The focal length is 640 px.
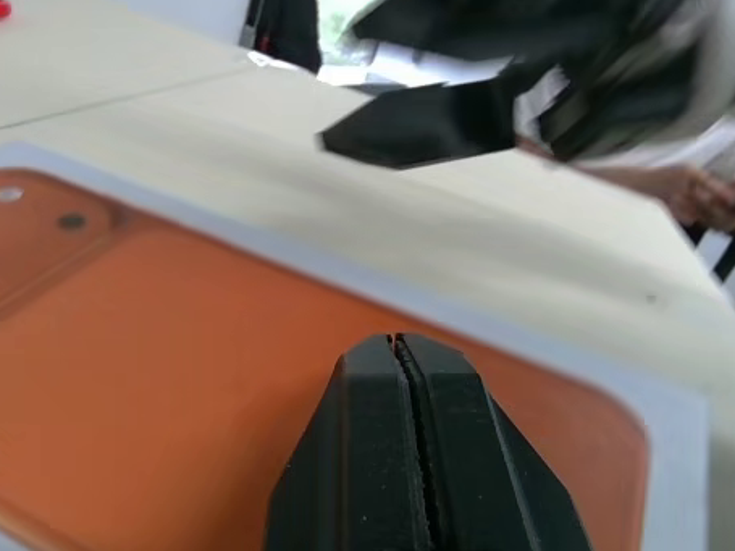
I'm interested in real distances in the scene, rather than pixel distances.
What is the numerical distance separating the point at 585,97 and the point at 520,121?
0.022 metres

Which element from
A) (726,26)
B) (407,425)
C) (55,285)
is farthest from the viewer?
(726,26)

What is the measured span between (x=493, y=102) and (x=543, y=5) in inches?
1.47

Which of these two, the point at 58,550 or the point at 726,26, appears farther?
the point at 726,26

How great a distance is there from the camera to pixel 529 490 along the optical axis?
2.50 inches

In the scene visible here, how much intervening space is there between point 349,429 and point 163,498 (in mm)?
45

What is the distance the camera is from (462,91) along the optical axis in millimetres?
209

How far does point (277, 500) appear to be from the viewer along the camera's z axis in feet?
0.204

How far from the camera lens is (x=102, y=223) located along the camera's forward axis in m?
0.167

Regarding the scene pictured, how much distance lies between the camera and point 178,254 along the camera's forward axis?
161mm

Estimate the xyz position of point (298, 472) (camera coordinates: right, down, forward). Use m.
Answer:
(-0.007, 0.020, 0.064)

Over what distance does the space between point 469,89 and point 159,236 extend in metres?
0.110

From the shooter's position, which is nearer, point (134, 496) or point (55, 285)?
point (134, 496)

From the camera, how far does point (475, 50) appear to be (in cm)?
18.1

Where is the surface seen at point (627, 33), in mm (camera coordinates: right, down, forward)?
(76, -71, 192)

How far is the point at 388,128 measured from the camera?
0.200m

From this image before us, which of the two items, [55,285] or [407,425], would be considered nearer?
[407,425]

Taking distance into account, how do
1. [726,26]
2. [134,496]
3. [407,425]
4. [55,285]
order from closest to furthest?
[407,425]
[134,496]
[55,285]
[726,26]

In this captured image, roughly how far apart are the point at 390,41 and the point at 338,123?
0.097 feet

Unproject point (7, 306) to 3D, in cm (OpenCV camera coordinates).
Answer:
(-7.6, 0.6, 13.0)

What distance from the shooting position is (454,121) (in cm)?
20.9

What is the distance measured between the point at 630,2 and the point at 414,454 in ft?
0.566

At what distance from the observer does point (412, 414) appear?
71mm
